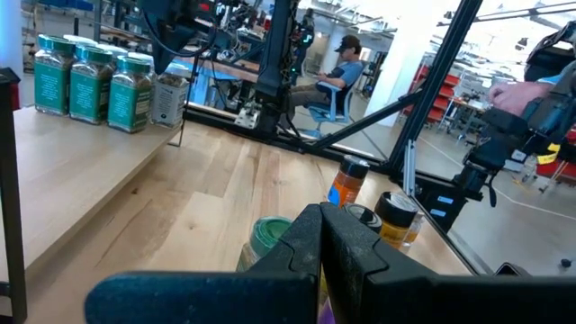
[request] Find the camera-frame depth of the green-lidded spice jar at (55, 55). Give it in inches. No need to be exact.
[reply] 16 in
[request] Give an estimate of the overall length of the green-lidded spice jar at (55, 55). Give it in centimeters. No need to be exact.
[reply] 11 cm
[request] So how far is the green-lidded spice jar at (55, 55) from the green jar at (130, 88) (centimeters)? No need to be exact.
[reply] 11 cm
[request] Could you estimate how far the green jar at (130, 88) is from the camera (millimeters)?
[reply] 416 mm
